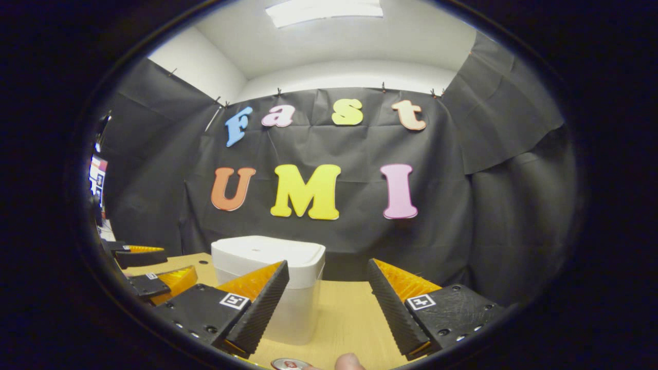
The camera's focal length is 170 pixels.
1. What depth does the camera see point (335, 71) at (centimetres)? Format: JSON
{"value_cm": 148.1}
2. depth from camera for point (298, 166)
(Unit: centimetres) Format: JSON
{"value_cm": 85.7}
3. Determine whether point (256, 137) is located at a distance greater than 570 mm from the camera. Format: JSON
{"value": true}
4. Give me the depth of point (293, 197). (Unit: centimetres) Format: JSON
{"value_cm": 81.6}
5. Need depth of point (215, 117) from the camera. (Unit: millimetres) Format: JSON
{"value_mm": 1053}
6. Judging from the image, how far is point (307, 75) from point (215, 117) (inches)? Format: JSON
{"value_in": 48.3}
